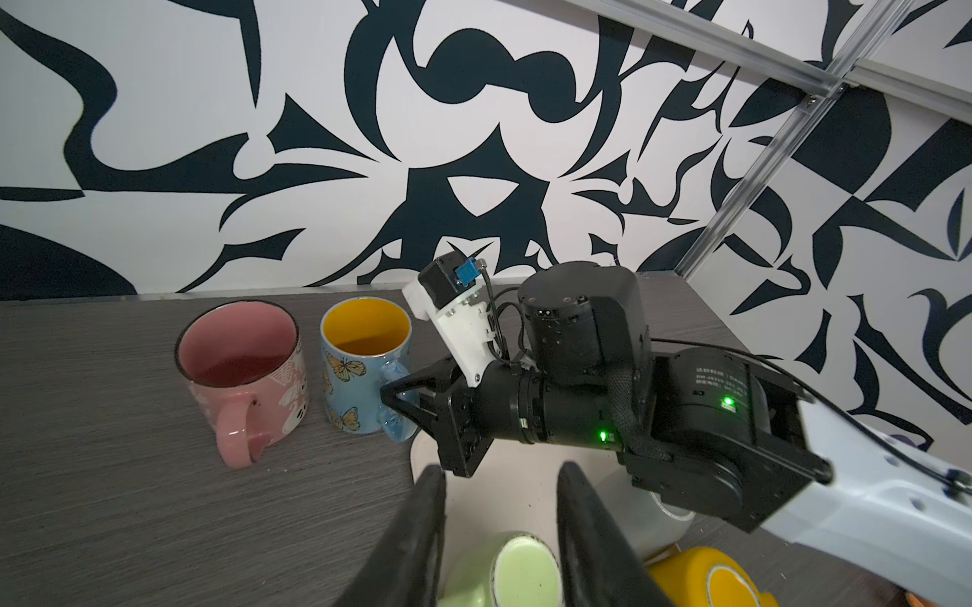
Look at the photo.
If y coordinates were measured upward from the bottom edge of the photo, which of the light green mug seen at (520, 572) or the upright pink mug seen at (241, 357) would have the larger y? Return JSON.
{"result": "the upright pink mug"}

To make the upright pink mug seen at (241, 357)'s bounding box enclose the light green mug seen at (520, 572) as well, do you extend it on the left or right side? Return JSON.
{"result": "right"}

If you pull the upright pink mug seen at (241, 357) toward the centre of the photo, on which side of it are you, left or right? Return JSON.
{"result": "right"}

